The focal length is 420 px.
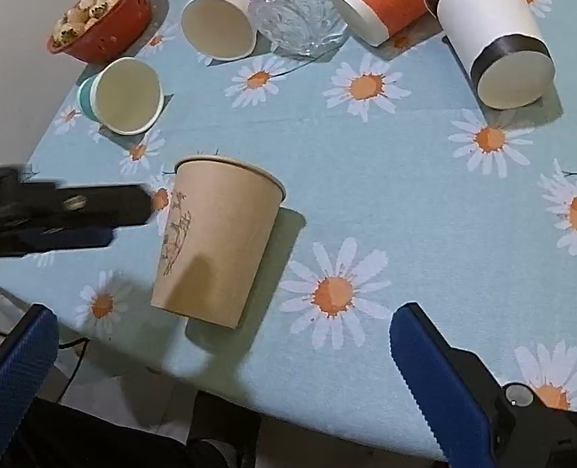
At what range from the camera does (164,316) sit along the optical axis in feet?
0.898

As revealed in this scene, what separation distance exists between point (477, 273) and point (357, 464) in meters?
0.467

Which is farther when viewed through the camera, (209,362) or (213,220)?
(209,362)

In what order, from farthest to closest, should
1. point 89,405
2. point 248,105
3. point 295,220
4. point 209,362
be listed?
1. point 89,405
2. point 248,105
3. point 295,220
4. point 209,362

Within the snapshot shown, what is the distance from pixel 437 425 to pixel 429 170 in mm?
180

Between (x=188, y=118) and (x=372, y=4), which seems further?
(x=188, y=118)

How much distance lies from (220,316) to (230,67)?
0.259m

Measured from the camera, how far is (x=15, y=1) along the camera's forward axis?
0.630 meters

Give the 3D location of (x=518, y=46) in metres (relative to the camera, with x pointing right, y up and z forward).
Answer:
(0.131, 0.096, 0.184)

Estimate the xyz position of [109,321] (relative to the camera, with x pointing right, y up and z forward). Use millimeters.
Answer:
(-136, -71, 293)

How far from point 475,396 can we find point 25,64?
932mm

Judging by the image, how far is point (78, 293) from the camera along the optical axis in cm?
32.2

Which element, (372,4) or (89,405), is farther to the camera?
(89,405)

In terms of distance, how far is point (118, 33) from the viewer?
47.8 cm

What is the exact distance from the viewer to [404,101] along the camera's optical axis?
0.270m

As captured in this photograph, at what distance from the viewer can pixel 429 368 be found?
0.095 meters

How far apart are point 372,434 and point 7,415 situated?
168 millimetres

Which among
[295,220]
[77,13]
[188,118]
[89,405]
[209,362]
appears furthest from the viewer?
[89,405]

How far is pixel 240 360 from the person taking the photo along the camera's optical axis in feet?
0.774

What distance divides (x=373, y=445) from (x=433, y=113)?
0.203 m

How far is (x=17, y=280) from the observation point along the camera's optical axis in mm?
374

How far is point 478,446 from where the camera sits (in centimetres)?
7.0

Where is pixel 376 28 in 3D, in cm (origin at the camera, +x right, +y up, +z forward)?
(7.0, 14.9, 27.5)
